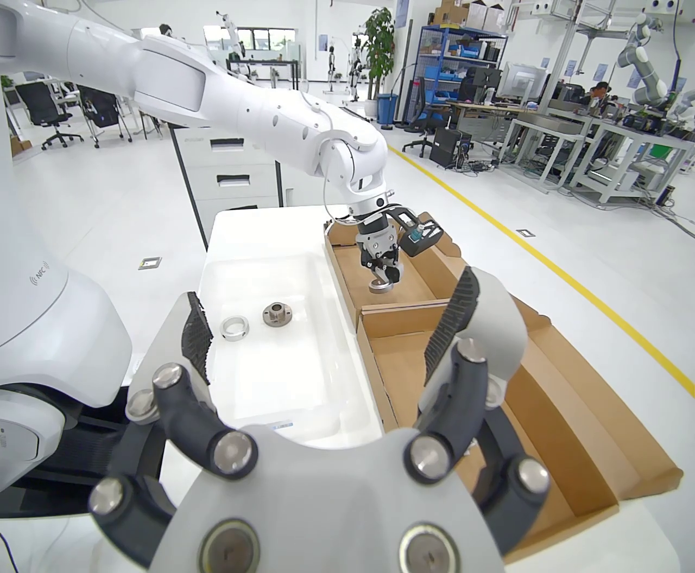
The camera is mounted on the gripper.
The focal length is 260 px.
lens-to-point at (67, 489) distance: 0.39 metres
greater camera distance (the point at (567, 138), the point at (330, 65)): the point at (330, 65)
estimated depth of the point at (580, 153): 3.17 metres
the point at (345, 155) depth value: 0.40 metres
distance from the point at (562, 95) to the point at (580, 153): 1.08 metres
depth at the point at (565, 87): 3.46 metres
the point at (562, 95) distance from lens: 3.49 metres
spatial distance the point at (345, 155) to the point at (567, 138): 3.97 metres
